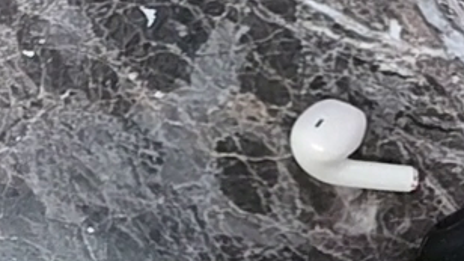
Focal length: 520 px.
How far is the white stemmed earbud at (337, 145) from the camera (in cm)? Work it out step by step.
Real size ~ 2.5 cm
Endpoints: (305, 110), (377, 189)
Size in the image = sqrt((377 - 305)**2 + (189 - 110)**2) = 107 px
Depth = focal length * real size / size in the image = 520 * 2.5 / 107 = 12.1 cm
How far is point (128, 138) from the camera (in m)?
0.124
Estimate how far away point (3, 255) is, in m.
0.119
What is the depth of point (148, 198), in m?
0.121
